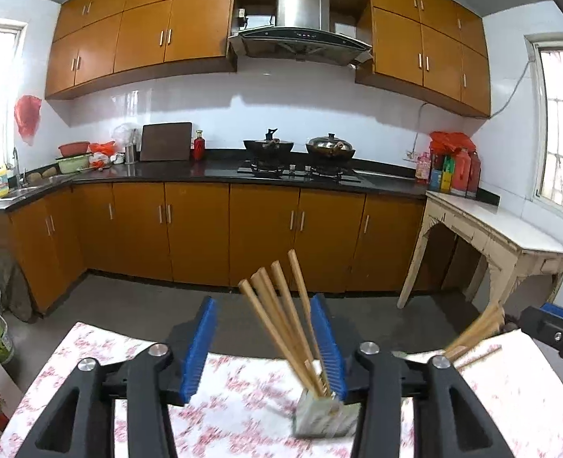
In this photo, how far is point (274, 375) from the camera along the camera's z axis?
1.253ft

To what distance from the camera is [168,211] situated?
1.36 m

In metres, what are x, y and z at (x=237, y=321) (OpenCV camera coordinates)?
(-0.251, 0.532, 1.364)

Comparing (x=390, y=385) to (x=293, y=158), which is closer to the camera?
(x=390, y=385)

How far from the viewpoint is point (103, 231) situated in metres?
1.39

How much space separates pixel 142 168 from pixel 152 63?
2.403 ft

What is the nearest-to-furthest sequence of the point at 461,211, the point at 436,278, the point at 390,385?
the point at 390,385 < the point at 461,211 < the point at 436,278

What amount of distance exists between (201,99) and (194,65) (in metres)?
0.34

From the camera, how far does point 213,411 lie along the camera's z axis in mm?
298

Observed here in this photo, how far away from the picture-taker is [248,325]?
1337mm

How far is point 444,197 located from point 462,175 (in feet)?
1.85

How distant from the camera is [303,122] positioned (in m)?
1.75

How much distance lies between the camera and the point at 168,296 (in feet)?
4.84

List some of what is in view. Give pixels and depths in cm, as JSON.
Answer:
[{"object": "chopsticks", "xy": [281, 311], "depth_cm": 26.1}, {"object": "holder", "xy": [322, 415], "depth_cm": 23.3}]

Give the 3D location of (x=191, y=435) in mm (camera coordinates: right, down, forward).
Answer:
(-123, 297, 251)

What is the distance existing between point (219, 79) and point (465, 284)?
8.443ft

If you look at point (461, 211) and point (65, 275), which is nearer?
point (461, 211)

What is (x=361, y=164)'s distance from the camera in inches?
73.37
